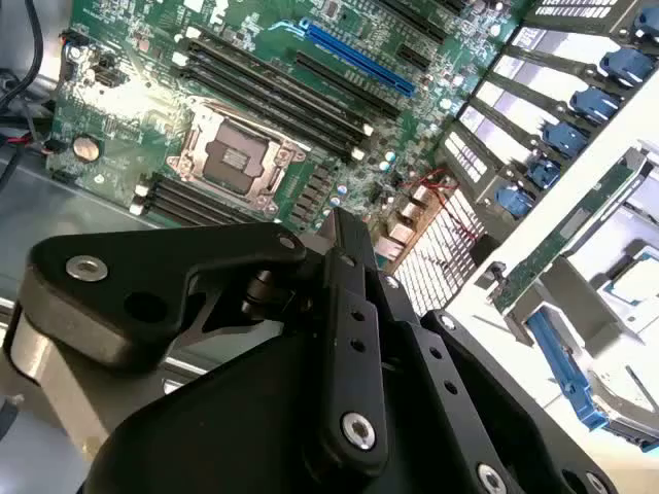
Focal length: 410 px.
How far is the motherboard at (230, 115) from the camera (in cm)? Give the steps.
Physical size ≈ 31.9 cm
Endpoints: (56, 115), (453, 115)
Apparent size = 453 - 56 = 397 px
Distance = focal length * physical size / apparent size = 410 * 31.9 / 397 = 32.9 cm
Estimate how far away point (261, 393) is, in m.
0.070
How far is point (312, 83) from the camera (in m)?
0.310
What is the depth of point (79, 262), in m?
0.070
